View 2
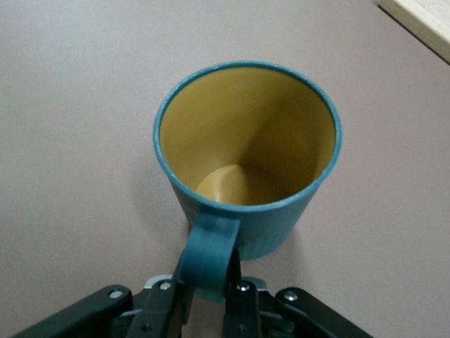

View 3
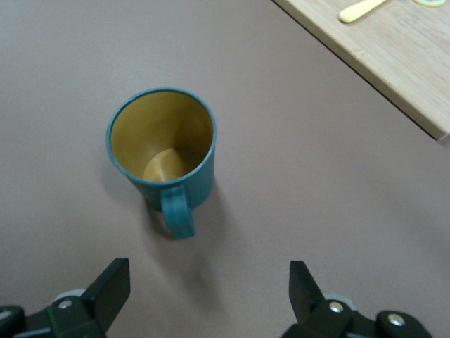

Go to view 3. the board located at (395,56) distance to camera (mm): 354
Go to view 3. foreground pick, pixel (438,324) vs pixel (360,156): pixel (438,324)
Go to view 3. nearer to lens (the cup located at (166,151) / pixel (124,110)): pixel (124,110)
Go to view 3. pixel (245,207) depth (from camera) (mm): 280
